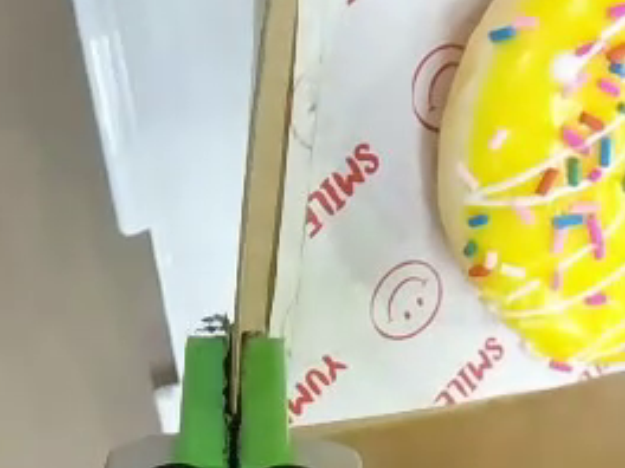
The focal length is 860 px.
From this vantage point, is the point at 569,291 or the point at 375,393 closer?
the point at 569,291

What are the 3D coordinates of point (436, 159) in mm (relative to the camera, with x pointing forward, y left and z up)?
(162, -24, 14)

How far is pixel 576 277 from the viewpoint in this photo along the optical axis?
159 mm

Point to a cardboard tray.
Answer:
[261,74]

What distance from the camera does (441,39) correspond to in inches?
6.00

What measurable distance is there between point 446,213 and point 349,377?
4.4cm

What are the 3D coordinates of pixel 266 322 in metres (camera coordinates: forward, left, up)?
(0.153, 0.008, -0.016)

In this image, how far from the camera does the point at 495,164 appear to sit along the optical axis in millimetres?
147

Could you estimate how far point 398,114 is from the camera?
156mm

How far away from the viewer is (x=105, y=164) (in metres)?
0.437

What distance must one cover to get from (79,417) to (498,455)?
35.4 centimetres

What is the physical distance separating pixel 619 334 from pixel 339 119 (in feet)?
0.243

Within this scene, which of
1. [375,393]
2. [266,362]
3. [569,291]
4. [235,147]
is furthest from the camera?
[235,147]

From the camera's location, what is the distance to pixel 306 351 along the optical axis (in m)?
0.175

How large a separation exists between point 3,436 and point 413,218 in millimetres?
396

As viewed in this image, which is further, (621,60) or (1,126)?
(1,126)

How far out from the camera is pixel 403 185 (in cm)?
16.3

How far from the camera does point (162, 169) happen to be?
0.439 metres
